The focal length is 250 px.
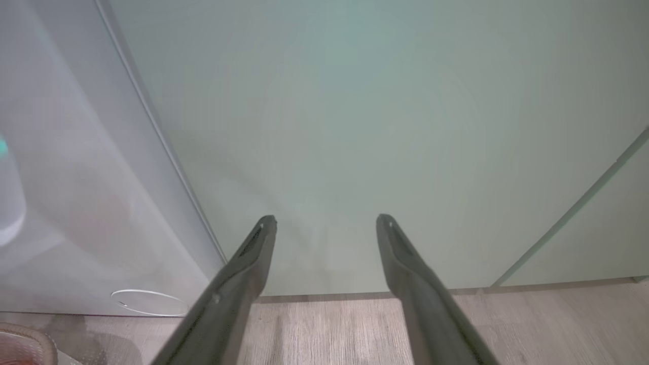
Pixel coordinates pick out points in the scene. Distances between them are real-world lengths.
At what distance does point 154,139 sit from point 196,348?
0.203 m

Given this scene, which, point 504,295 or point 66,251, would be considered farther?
point 504,295

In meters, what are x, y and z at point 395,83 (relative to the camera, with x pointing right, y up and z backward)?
(0.050, 0.086, -0.177)

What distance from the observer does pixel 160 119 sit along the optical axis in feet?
0.608

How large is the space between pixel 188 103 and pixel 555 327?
70.9cm

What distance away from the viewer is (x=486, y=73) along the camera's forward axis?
174 millimetres

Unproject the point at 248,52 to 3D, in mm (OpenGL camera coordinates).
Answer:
(-50, 97, -157)

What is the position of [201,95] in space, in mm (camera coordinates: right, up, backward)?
(-88, 77, -174)

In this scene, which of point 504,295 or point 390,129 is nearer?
point 390,129

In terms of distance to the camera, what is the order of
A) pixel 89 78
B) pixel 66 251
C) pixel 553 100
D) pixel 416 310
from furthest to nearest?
pixel 66 251 > pixel 553 100 > pixel 89 78 > pixel 416 310

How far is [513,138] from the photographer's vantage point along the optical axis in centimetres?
21.6

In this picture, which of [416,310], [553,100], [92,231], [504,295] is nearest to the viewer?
[416,310]

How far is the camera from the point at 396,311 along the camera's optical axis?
49.7 centimetres

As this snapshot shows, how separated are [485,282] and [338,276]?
266mm

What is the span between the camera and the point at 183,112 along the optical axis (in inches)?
7.20

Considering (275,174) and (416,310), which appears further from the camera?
(275,174)

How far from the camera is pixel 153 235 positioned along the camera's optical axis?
264mm

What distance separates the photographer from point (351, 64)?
0.165 metres

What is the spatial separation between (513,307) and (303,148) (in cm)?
56.9

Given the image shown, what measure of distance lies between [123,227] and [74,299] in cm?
27.3

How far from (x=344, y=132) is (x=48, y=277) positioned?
45.3cm

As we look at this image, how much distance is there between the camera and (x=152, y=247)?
0.922 ft

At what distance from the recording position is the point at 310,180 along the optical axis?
0.777 feet
